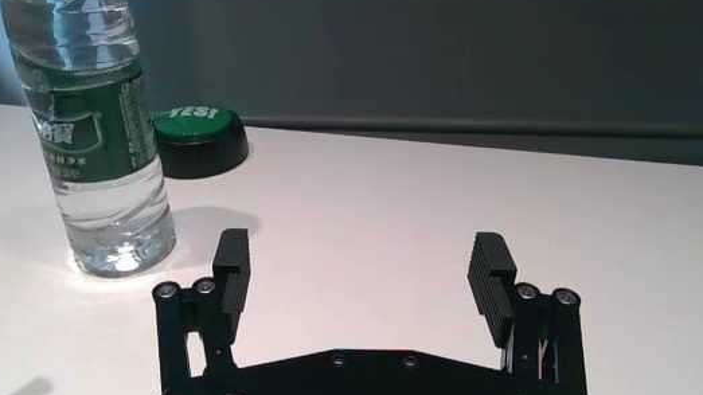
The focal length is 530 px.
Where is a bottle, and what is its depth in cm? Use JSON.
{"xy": [82, 73], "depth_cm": 25.4}
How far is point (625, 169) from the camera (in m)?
0.426
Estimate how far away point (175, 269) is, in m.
0.323
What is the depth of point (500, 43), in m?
0.904
